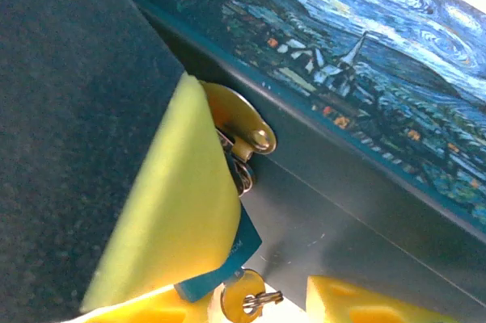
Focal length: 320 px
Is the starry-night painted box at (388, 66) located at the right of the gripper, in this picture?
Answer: yes
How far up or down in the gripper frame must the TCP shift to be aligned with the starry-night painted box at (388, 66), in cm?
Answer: up: 6.2
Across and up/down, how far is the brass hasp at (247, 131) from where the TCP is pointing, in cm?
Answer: left: 0.4 / up: 5.1
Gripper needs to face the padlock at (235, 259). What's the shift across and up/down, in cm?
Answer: left: 0.7 / up: 2.1
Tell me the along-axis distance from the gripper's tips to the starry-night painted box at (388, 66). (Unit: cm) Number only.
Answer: 1.2
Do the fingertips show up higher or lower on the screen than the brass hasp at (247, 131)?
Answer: lower
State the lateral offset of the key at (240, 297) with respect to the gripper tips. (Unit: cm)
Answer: left: 0.6
